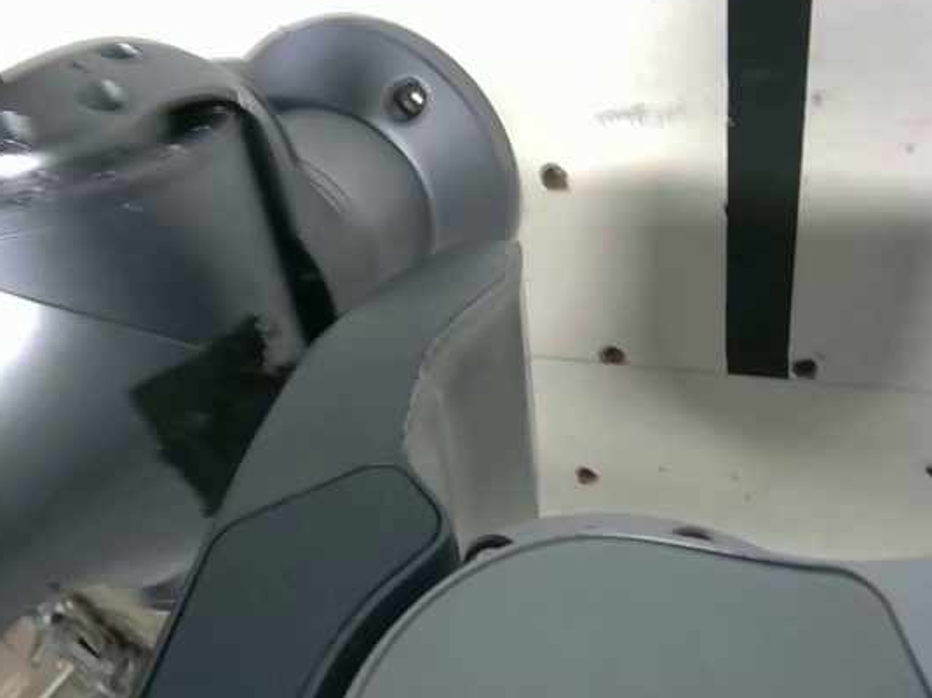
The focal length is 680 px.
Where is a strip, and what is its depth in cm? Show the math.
Pixel: (767, 134)
Edge pixels: (727, 135), (802, 135)
Size in the image = 802 − 727 = 75 px
Physical size ≈ 2.0 cm
Distance from the camera = focal length × physical size ÷ size in the image = 680 × 2.0 ÷ 75 = 18.1 cm
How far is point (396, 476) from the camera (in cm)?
7.2
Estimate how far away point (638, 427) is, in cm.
26.3
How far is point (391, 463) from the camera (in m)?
0.07
